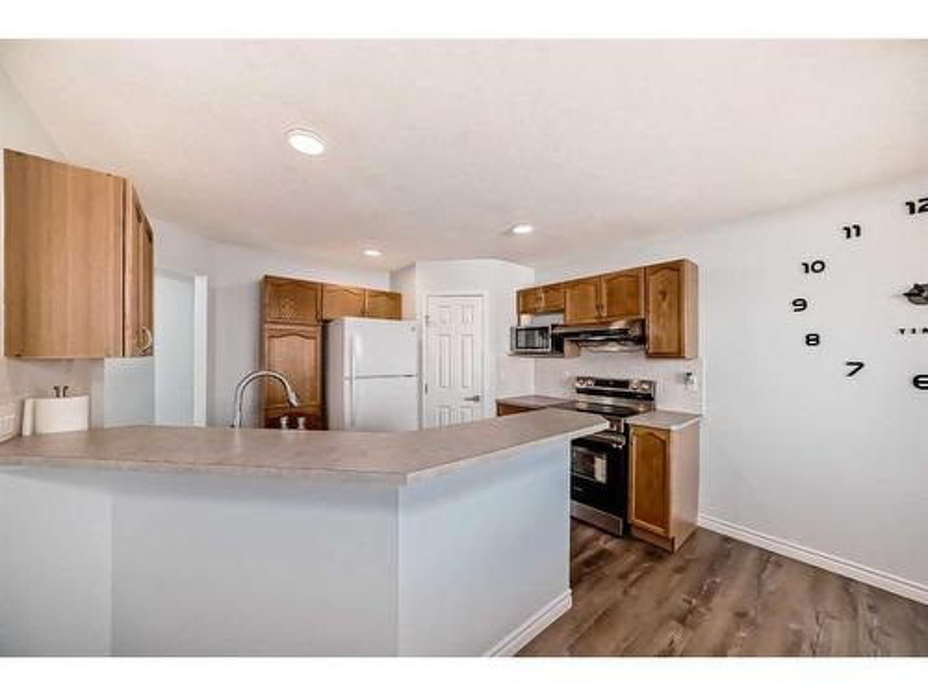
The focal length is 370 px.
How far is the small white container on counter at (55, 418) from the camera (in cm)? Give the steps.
Opposite edges: (22, 417), (89, 414)
Actual size ≈ 25.7 cm
Size in pixels = √((89 - 22)² + (417 - 414)²) = 67 px
Distance = focal length · actual size / size in pixels = 370 · 25.7 / 67 = 141.9 cm
